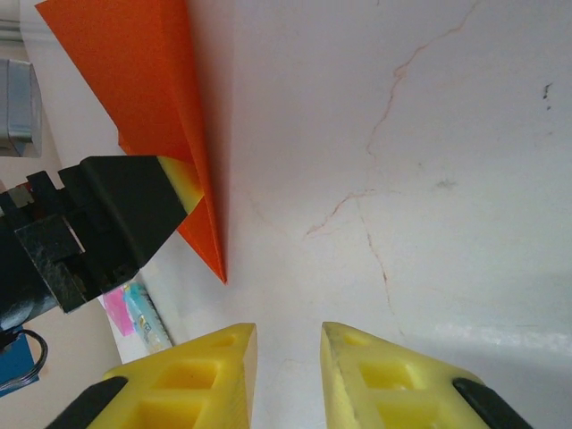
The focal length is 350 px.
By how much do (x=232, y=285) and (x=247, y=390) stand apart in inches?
6.52

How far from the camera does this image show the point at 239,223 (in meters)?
0.215

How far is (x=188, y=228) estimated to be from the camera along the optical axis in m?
0.243

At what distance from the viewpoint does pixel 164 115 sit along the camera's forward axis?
0.222 meters

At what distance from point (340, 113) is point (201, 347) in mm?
100

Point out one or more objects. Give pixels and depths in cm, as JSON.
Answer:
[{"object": "plane", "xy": [157, 98], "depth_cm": 21.8}]

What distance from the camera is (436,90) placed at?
0.108 m

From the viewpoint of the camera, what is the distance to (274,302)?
205mm

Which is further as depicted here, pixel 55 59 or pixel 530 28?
pixel 55 59

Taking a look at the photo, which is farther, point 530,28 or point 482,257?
point 482,257

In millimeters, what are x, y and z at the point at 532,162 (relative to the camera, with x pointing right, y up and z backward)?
(66, 14, -93)

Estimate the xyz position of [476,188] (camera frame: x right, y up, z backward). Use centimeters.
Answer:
(5.8, 0.8, -10.5)

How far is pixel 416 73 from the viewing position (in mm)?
111

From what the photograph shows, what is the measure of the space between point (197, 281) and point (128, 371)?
0.745ft

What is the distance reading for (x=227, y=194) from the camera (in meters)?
0.217

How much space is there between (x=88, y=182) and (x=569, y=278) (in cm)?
19.1

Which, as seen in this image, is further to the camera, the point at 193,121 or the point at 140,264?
the point at 193,121

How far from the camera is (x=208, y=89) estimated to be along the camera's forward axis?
20.6 centimetres
